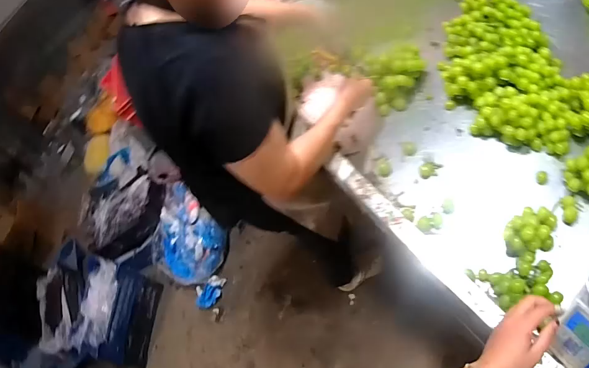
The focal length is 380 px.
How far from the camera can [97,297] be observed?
162.2cm

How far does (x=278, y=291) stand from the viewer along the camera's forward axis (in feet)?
5.41

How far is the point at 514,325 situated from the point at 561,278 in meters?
0.21

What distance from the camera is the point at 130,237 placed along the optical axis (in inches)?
77.83

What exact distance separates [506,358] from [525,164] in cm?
43.2

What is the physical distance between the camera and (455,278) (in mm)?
537

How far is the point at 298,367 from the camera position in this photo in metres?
1.41

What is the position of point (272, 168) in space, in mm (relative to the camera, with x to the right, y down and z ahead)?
(-35, -24, 598)

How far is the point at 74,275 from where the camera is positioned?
2105 mm

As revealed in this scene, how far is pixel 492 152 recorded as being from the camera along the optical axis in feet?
2.25

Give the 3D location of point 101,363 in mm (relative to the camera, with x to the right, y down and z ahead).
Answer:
(-1154, 980, 1791)

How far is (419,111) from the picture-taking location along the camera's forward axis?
809 millimetres

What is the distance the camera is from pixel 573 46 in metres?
0.92

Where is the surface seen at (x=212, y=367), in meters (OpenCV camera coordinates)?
(-0.408, 0.812, 1.562)
